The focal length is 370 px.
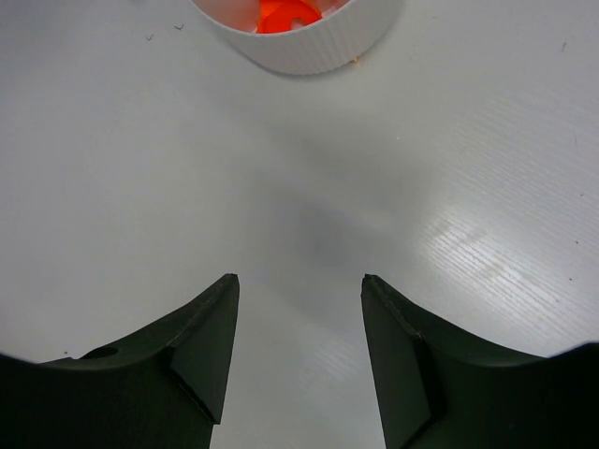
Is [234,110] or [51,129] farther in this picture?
[51,129]

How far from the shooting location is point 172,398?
0.242 feet

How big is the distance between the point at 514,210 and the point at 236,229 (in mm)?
219

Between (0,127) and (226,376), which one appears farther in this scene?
(0,127)

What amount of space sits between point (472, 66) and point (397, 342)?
24.7 centimetres

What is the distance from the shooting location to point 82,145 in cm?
35.9

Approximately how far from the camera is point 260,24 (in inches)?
10.26

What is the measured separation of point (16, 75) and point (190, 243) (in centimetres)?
26.3

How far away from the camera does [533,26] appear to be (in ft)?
0.839

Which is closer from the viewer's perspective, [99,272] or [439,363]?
[439,363]

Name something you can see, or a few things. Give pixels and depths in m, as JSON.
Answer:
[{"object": "orange-red lego", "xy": [285, 13], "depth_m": 0.255}, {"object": "dish wall", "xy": [319, 47], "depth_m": 0.231}]

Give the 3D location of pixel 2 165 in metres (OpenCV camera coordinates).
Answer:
(-0.323, -0.068, 0.387)

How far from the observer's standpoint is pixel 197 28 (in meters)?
0.321

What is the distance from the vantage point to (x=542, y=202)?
26.0 cm

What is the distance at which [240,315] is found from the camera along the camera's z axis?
32.4cm

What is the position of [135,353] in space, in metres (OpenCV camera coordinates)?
(-0.034, 0.025, 0.072)

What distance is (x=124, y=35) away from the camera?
0.341m

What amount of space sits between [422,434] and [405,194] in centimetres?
22.5
